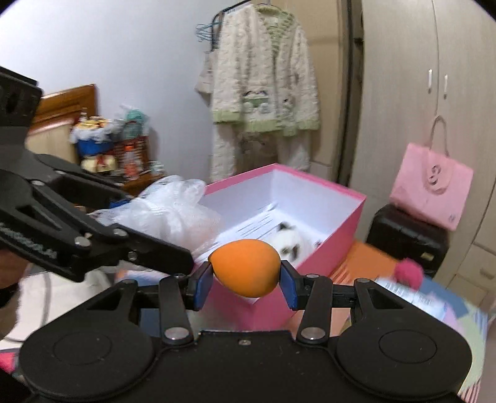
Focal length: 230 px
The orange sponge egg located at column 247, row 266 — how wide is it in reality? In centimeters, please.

Roughly 3.8 centimeters

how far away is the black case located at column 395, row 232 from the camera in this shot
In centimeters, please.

Roughly 74.2 centimeters

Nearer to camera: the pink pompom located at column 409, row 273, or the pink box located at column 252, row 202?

The pink pompom

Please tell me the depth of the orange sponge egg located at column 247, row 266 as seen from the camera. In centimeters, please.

Roughly 12.7 centimeters

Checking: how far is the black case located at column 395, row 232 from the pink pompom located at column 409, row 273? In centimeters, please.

Roughly 57.6 centimeters

